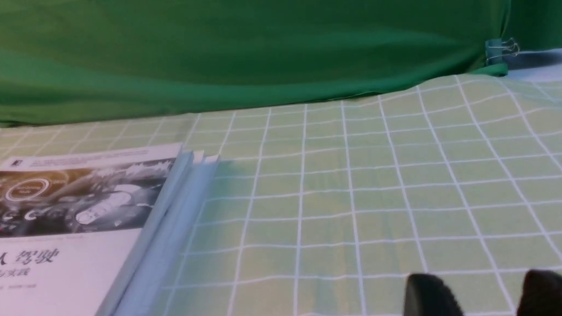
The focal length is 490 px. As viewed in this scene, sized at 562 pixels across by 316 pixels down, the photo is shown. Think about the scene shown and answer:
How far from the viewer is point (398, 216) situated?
1.236 ft

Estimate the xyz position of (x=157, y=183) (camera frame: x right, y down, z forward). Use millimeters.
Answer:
(-98, 21, 396)

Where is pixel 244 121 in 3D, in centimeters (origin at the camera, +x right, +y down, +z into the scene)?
(-4.2, -4.2, 57.2)

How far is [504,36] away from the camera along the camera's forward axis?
60.0 centimetres

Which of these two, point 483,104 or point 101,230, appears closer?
point 101,230

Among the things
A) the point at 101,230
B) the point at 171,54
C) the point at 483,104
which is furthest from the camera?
the point at 171,54

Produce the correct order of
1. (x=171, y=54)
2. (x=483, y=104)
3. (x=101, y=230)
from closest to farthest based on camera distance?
1. (x=101, y=230)
2. (x=483, y=104)
3. (x=171, y=54)

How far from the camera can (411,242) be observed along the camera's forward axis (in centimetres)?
34.7

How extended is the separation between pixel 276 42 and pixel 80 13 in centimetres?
23.6

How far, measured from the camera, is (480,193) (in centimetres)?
38.3

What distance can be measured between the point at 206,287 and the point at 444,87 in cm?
36.4

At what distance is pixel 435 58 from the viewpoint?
60.1 centimetres

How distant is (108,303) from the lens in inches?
11.48

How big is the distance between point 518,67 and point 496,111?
6.24 inches

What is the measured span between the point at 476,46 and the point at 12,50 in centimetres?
57.7

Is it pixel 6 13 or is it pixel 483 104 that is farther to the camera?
pixel 6 13

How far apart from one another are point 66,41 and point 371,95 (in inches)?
14.99

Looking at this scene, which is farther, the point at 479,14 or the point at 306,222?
the point at 479,14

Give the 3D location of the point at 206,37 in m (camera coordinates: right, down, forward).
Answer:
(-0.090, -0.145, 0.605)

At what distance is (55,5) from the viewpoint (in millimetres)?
608

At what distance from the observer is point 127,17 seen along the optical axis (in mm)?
605

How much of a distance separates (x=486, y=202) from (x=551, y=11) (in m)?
0.337

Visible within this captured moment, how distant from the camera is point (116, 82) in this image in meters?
0.639
